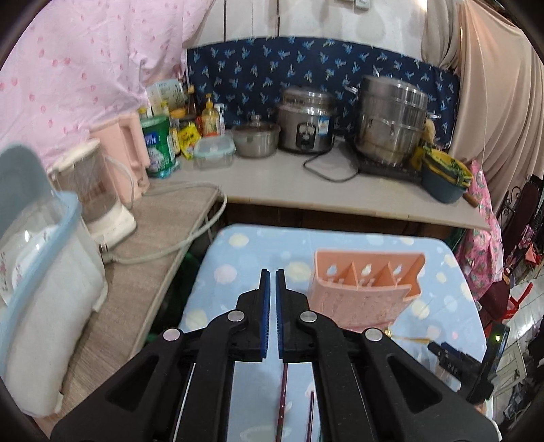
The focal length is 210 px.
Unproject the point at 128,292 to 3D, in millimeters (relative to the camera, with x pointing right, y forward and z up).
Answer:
(-264, 297, -131)

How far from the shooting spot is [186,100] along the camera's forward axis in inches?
34.52

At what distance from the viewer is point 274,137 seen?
0.752 m

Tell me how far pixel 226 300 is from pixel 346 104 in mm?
1005

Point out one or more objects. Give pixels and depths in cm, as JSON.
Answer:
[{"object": "blue planet-print tablecloth", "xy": [238, 258], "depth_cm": 45.6}, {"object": "pink utensil holder", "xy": [366, 289], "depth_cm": 23.6}]

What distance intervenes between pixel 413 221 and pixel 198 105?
3.572 feet

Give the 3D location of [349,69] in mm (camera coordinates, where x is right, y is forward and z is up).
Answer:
(358, 747, 709)

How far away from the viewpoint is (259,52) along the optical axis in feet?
2.484

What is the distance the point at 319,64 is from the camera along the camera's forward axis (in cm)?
76.0

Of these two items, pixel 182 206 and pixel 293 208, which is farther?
pixel 293 208

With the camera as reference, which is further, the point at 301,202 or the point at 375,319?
the point at 301,202

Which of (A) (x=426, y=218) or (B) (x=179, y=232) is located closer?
(B) (x=179, y=232)

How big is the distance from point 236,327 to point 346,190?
618mm

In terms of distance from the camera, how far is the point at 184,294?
2.011ft

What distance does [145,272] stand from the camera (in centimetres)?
33.6

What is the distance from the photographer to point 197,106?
837 millimetres

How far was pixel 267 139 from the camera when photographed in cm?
73.5

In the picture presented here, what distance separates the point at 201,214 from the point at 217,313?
0.769 feet
